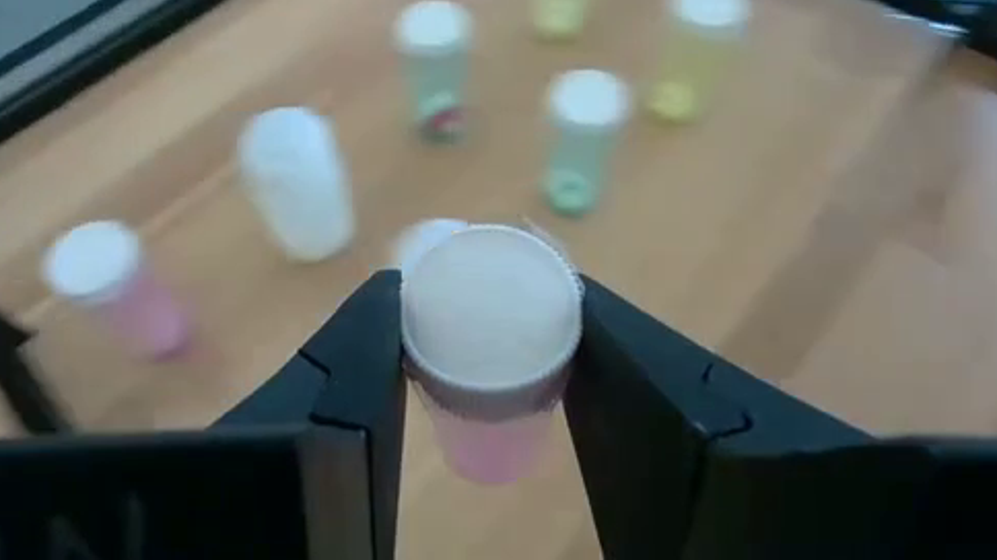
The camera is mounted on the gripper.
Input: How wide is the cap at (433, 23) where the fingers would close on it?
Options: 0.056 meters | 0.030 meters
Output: 0.030 meters
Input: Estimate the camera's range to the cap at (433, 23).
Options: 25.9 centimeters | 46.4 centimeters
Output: 25.9 centimeters
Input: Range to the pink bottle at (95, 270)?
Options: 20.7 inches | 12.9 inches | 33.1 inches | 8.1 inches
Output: 8.1 inches
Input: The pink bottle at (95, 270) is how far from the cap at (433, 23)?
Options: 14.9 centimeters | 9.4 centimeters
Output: 14.9 centimeters
